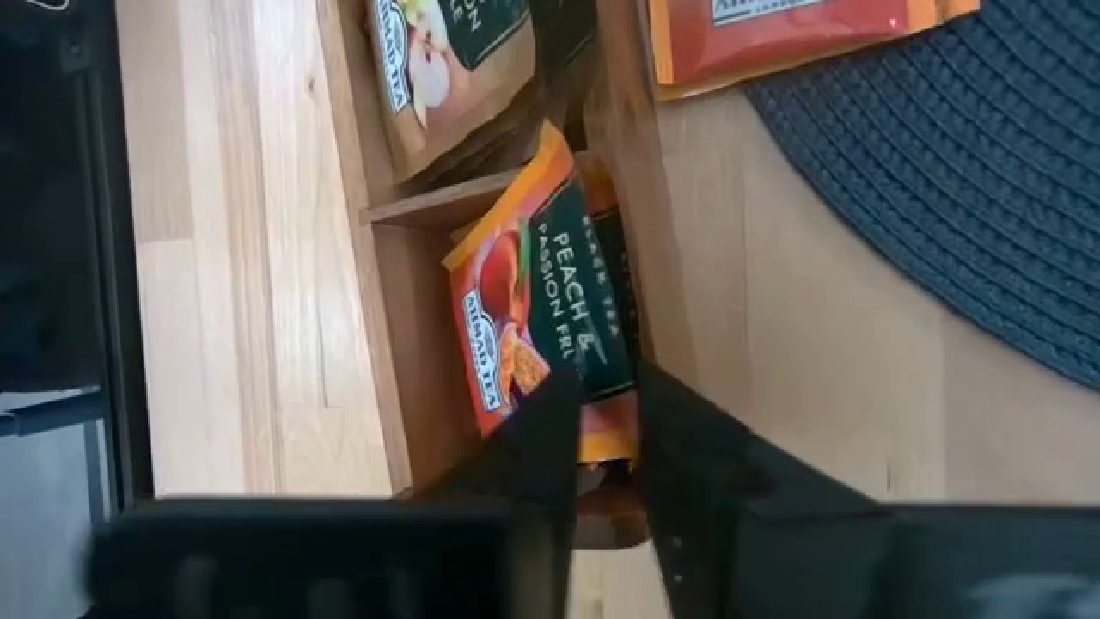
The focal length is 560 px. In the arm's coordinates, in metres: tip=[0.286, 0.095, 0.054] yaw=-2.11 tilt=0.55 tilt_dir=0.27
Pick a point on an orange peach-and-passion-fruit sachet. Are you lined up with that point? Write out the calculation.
Orange peach-and-passion-fruit sachet: pixel (547, 327)
Spot straight below the gripper: (602, 402)
Error right in the image ≈ -0.011 m
Error up in the image ≈ 0.014 m
Image right, in the arm's axes = (cos(yaw), sin(yaw)) = (cos(-2.11), sin(-2.11)) = (-0.513, -0.858)
Image up, in the arm's axes = (-sin(yaw), cos(yaw)) = (0.858, -0.513)
Move = error right × image right + error up × image up = -0.011 × (-0.513, -0.858) + 0.014 × (0.858, -0.513) = (0.018, 0.002) m
New position = tip + move = (0.286, 0.095) + (0.018, 0.002) = (0.304, 0.097) m
Distance to move = √(0.018² + 0.002²) = 0.018 m
Lined up (within 0.02 m)? 0.018 < 0.02, so yes
